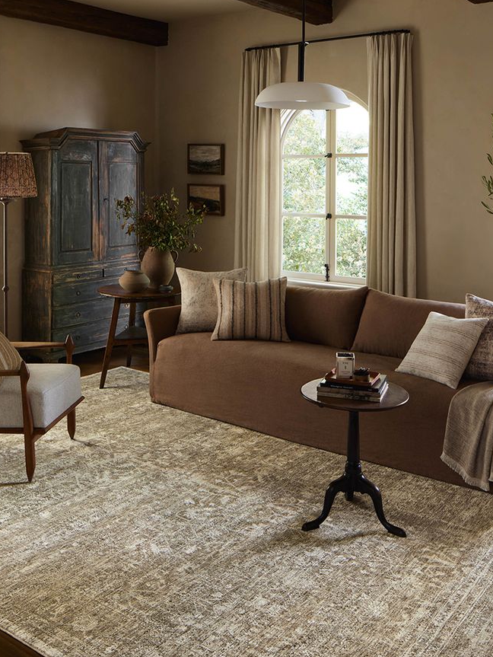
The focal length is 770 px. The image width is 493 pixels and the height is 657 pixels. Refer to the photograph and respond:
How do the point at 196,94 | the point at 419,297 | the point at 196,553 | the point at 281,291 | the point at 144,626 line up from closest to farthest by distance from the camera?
the point at 144,626, the point at 196,553, the point at 281,291, the point at 419,297, the point at 196,94

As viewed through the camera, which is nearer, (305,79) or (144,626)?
(144,626)

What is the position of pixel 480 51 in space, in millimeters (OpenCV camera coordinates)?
(1662, -1967, 5415)

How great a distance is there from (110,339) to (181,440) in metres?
1.34

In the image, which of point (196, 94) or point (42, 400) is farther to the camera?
point (196, 94)

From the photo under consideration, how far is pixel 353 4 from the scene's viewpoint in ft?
19.5

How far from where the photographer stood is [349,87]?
240 inches

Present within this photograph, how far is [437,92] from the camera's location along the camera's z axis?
18.6 feet

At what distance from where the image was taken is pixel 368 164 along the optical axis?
604 cm

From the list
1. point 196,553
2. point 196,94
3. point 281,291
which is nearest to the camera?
point 196,553

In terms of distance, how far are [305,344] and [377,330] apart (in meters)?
0.49

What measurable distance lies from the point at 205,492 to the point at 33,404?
97 centimetres

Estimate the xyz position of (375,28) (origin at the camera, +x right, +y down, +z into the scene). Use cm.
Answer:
(99, -231, 588)

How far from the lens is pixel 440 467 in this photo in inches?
154

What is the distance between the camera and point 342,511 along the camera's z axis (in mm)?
3549

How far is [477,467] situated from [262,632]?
5.23 feet

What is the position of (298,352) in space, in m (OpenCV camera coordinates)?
(0.32, 0.14, 4.67)

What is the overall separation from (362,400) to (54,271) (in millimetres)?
3572

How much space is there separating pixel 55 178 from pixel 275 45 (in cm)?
215

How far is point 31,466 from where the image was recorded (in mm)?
3854

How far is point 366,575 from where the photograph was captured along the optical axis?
2.98m

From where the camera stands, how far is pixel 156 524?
3.42 metres
